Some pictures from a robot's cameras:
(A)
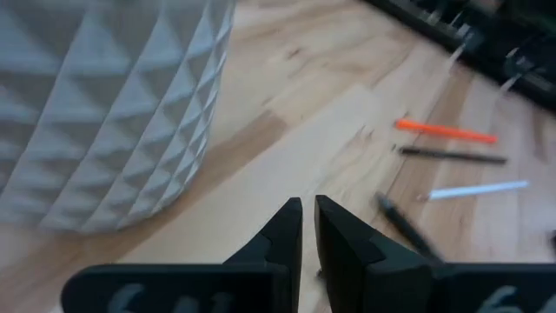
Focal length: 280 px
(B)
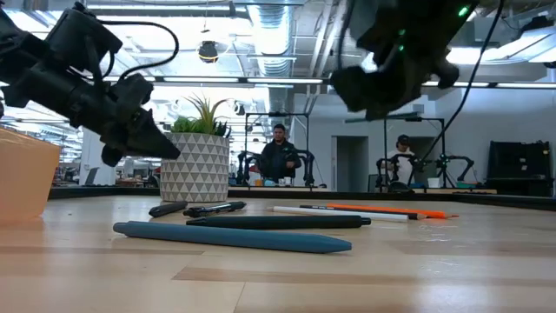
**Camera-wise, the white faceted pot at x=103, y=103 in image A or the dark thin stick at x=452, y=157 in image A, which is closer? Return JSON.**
{"value": "white faceted pot"}

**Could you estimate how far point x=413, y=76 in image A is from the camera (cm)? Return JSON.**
{"value_cm": 42.5}

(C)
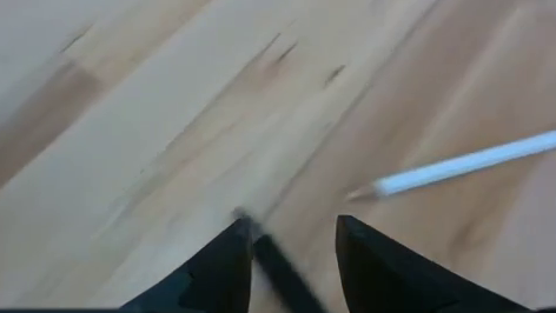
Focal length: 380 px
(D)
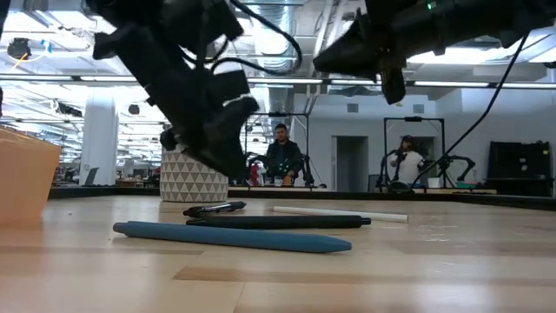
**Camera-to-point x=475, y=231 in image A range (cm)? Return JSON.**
{"value_cm": 24.6}

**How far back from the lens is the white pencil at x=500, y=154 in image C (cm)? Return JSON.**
{"value_cm": 16.6}

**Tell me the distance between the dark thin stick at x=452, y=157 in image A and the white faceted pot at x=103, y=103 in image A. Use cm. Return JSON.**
{"value_cm": 33.1}

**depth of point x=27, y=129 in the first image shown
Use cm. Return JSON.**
{"value_cm": 8.3}

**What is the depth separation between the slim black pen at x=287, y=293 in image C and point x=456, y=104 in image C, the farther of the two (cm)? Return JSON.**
{"value_cm": 4.4}

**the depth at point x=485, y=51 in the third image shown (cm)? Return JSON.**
{"value_cm": 19.4}

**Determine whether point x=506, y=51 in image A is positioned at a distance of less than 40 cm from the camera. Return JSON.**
{"value": false}

